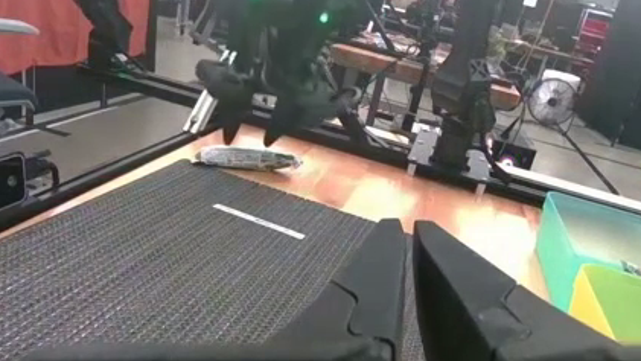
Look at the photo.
Work out how far pixel 210,136 is from the camera's viewpoint.
(a) 1290 mm
(b) 716 mm
(c) 2326 mm
Answer:
b
Report the depth value at pixel 2,83.
(a) 579 mm
(b) 1012 mm
(c) 331 mm
(d) 1771 mm
Answer:
d
Which is nearest the camera out of pixel 631,188 and pixel 341,146?
(a) pixel 341,146
(b) pixel 631,188
Answer:
a
